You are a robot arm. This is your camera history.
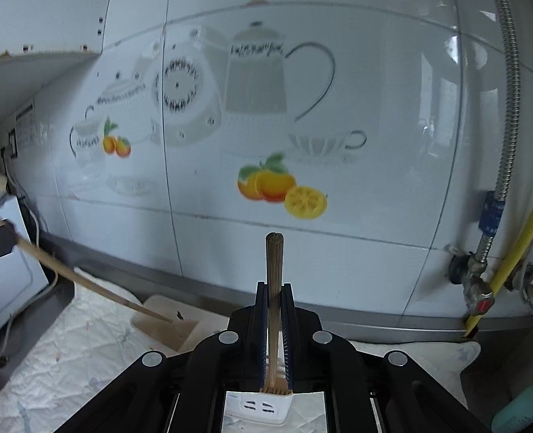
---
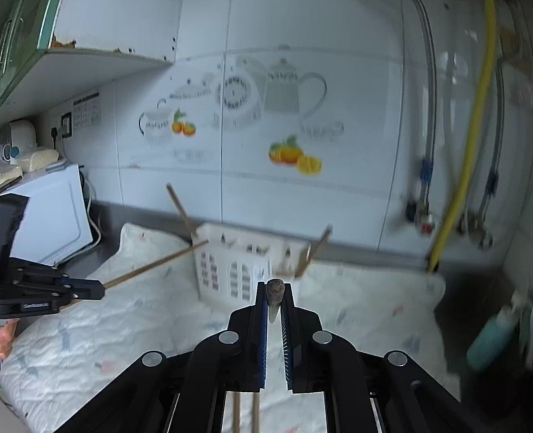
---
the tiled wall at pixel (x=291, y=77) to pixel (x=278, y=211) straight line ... 25.9 centimetres
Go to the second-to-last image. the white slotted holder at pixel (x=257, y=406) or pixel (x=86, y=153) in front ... The white slotted holder at pixel (x=257, y=406)
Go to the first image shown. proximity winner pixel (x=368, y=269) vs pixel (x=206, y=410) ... Pixel (x=206, y=410)
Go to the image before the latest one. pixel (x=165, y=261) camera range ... 35.6 centimetres
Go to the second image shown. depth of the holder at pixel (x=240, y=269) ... 37.7 centimetres
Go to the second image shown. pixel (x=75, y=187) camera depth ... 52.6 centimetres
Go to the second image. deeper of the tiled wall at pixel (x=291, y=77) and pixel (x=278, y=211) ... Pixel (x=278, y=211)
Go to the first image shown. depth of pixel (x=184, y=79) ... 23.6 centimetres
